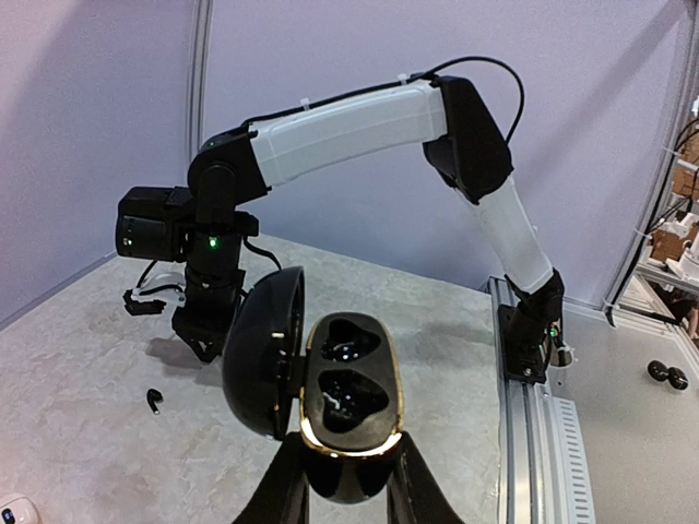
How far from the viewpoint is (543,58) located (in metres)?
0.56

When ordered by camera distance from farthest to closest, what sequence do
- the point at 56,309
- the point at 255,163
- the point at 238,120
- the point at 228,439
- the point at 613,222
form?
the point at 238,120 → the point at 613,222 → the point at 56,309 → the point at 228,439 → the point at 255,163

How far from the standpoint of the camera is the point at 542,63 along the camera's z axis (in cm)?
56.1

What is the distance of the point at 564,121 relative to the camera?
0.59 meters

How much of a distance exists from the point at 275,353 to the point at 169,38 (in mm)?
815

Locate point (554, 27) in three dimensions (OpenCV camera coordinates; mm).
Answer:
(384, -424, 524)

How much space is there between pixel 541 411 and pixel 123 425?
52.7 centimetres

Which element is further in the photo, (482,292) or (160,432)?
(482,292)

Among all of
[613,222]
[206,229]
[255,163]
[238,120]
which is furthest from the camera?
[238,120]

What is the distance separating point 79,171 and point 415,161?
25.12 inches

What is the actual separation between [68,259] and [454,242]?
0.77m

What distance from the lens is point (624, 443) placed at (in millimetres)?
378

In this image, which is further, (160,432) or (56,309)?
(56,309)

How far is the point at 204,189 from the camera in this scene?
0.29m

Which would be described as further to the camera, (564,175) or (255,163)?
(564,175)

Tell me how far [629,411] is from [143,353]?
2.385 feet

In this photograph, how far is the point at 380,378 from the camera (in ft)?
0.29

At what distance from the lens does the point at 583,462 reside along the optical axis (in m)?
0.35

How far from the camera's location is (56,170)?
48.0 centimetres

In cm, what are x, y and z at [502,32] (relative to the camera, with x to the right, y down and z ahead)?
(28.9, -41.4, 55.9)

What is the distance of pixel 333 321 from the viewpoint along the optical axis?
103 millimetres

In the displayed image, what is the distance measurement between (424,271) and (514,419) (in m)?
0.43

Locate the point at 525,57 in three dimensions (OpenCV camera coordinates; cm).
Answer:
(33.2, -36.9, 56.6)
